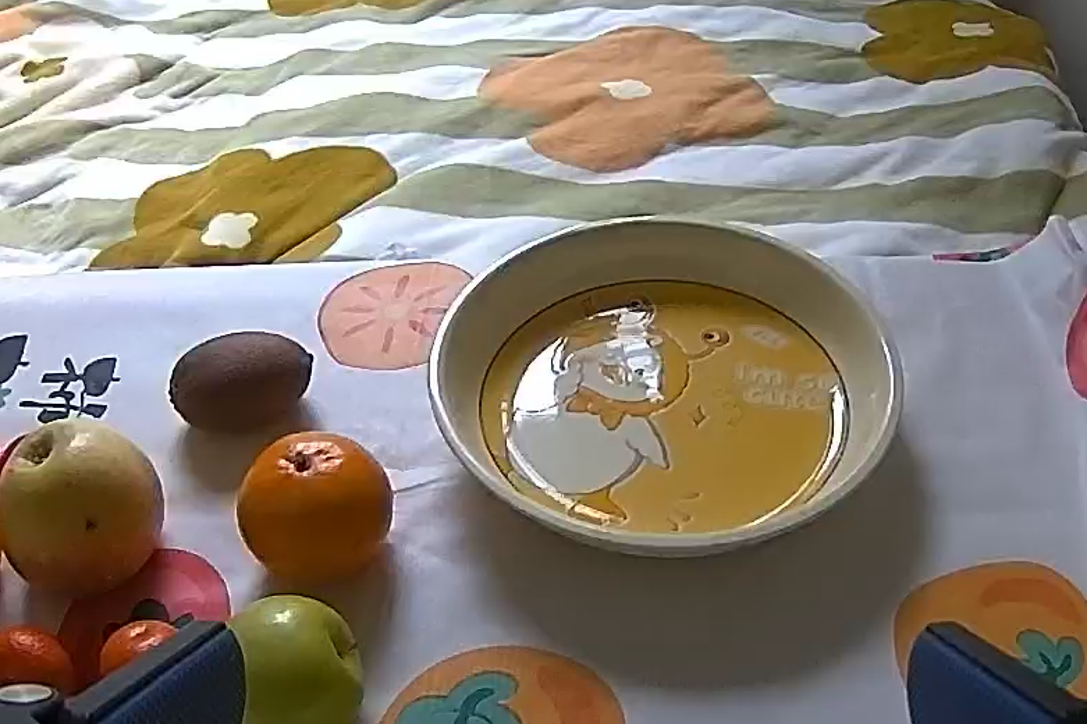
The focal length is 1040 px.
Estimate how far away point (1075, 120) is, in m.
0.962
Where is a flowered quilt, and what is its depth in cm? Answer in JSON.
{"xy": [457, 91], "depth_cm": 103.4}
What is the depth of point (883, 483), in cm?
43.3
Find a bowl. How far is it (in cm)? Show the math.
Pixel: (659, 387)
Edge pixels: (430, 386), (901, 386)
Size in pixels = 901 - 430 = 471 px
Physical size ≈ 20.0 cm
Depth = focal length · physical size / size in pixels = 1040 · 20.0 / 471 = 44.2 cm
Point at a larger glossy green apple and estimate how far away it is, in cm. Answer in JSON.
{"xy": [302, 657], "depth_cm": 33.2}
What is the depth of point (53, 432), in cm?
38.8
